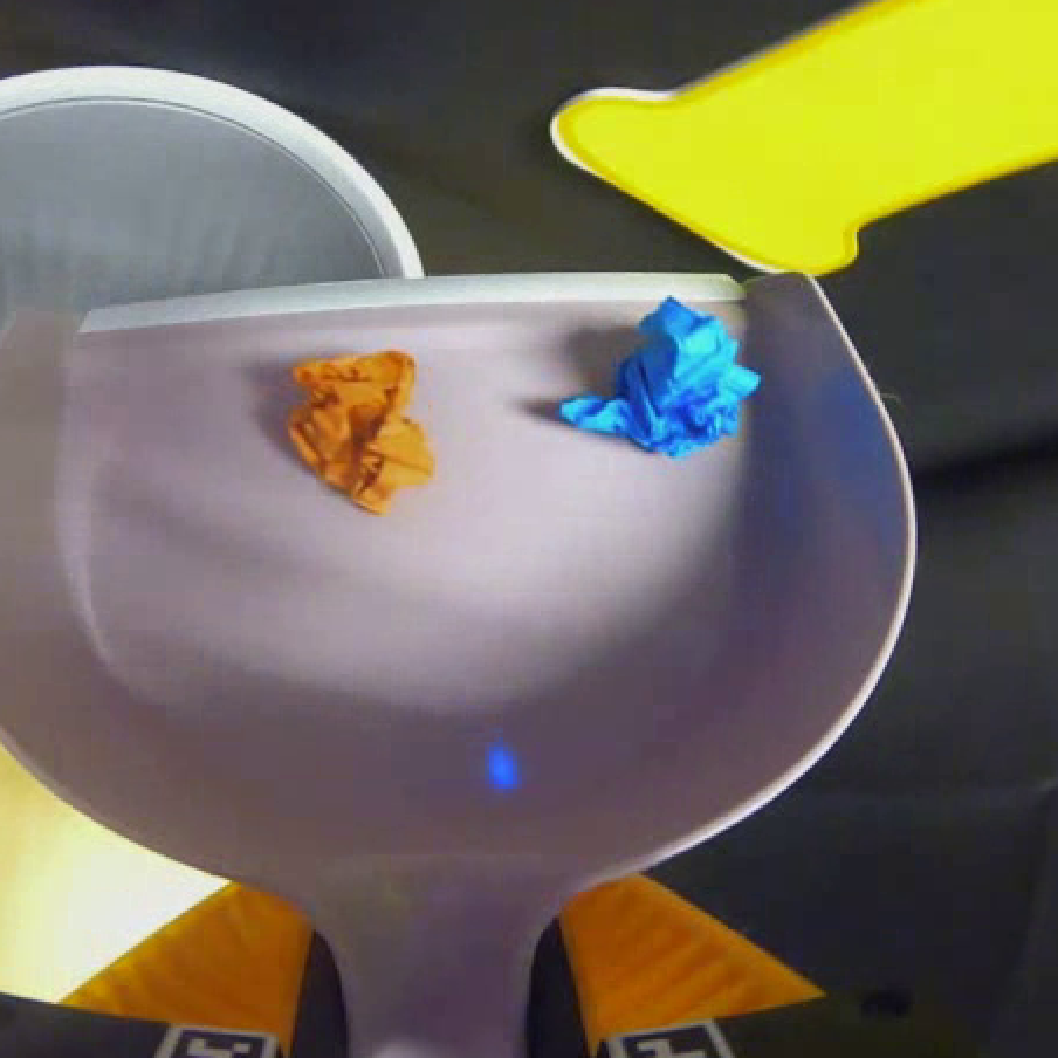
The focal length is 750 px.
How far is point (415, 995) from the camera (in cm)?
8.8
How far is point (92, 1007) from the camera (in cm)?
7.3
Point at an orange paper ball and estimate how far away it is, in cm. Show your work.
Position in the image: (359, 424)
Edge pixels: (294, 447), (418, 423)
Size in the image = √((418 − 294)² + (447 − 423)²) = 126 px
Real size ≈ 2.9 cm
Distance = focal length × real size ÷ size in the image = 750 × 2.9 ÷ 126 = 17.3 cm
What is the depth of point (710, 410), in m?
0.162
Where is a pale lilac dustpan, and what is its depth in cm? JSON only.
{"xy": [429, 640], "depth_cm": 16.2}
